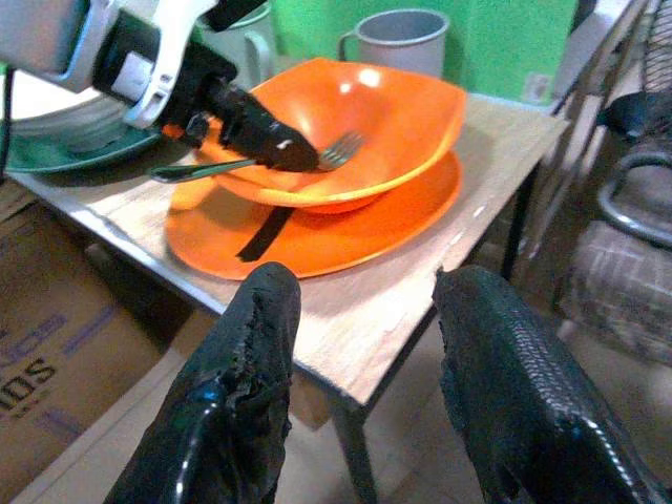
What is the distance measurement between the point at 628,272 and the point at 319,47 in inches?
19.37

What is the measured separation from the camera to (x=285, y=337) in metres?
0.081

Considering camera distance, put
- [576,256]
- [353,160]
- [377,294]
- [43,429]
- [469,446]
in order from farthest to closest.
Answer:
[43,429], [576,256], [353,160], [377,294], [469,446]

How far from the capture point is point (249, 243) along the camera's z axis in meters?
0.301

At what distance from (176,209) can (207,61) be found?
13.0 cm

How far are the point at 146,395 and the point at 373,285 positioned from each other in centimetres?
88.9

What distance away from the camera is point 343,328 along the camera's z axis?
0.249 m

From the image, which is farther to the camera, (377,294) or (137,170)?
(137,170)

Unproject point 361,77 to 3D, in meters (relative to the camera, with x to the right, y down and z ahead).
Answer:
(0.022, -0.148, 0.368)

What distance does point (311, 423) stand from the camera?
835 millimetres

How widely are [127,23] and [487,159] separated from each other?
0.867 ft

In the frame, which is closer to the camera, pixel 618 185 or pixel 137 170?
pixel 137 170

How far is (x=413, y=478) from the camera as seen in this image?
77.3 centimetres

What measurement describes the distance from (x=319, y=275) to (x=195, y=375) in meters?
0.216

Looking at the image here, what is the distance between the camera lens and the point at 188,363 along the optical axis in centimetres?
6.6

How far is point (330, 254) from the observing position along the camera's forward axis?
27.9 cm

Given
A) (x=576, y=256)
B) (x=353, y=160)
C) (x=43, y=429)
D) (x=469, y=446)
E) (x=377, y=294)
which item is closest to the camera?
(x=469, y=446)

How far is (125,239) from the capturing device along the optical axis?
33.2cm

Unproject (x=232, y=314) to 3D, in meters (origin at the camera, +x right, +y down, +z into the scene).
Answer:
(-0.018, 0.012, 0.075)

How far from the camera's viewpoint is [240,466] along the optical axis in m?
0.063

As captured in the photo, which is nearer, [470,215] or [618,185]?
[470,215]

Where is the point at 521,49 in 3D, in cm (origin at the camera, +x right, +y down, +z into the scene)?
(17.2, -18.4, 39.5)

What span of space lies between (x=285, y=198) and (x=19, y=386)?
0.781 meters
